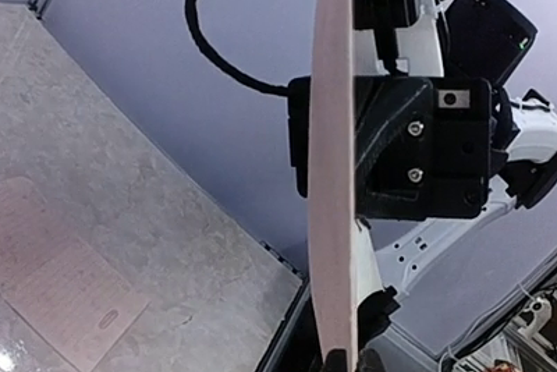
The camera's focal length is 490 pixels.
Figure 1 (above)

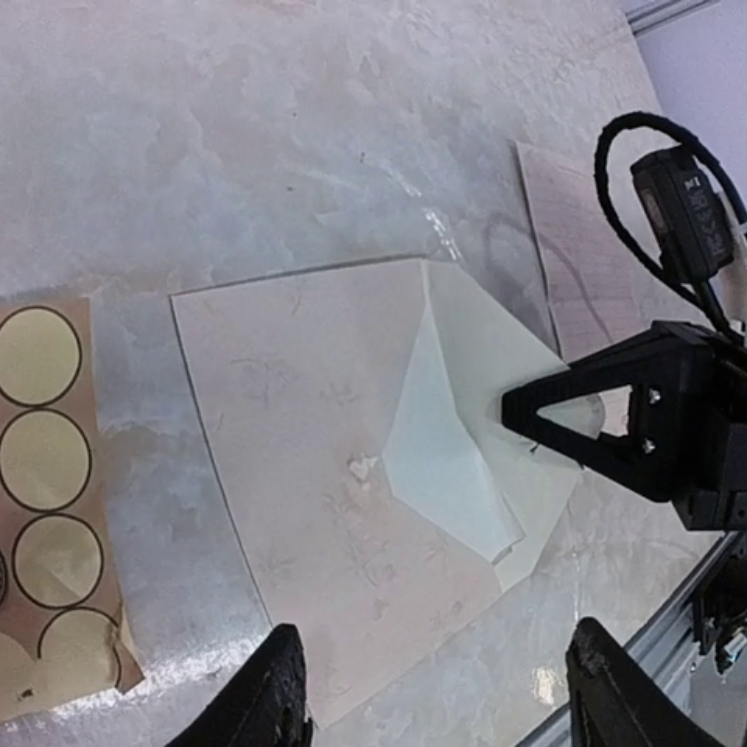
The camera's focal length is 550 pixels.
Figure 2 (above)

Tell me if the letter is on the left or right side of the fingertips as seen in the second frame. Right.
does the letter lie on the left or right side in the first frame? Left.
